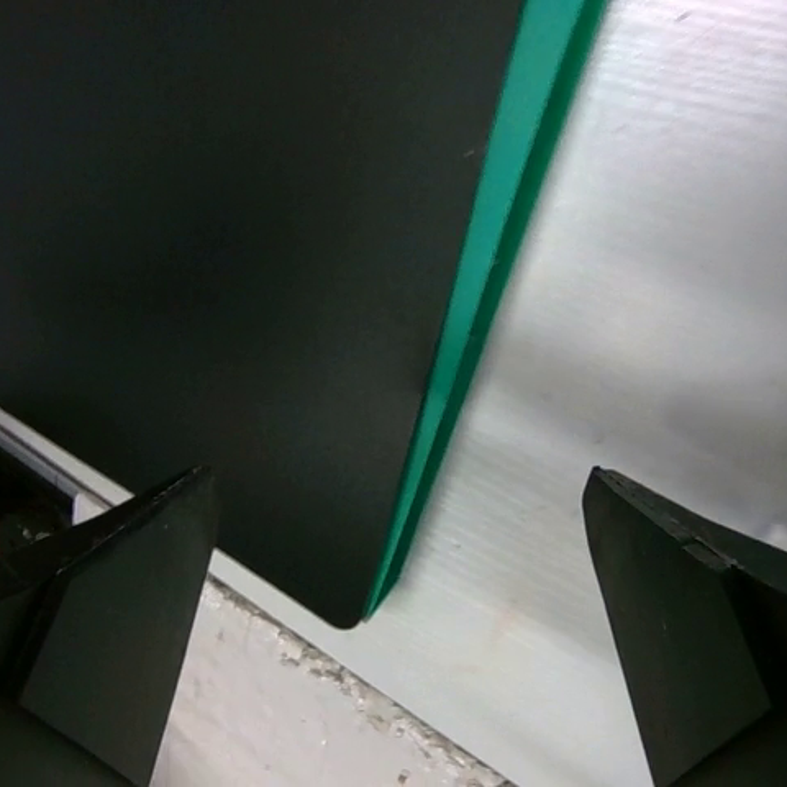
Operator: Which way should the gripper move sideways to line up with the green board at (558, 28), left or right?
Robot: right
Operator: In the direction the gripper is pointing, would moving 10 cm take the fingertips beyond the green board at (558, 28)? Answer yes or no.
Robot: yes
